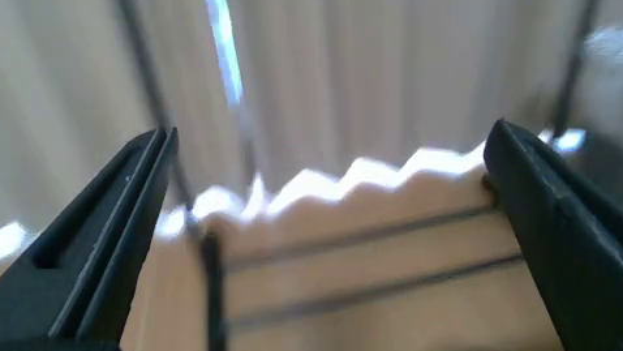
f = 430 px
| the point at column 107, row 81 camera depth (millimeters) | 892 |
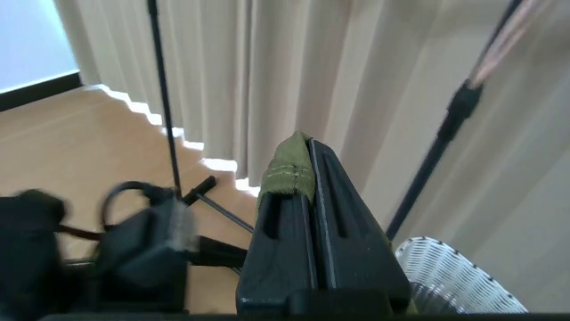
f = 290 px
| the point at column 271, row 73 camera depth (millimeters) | 877 |
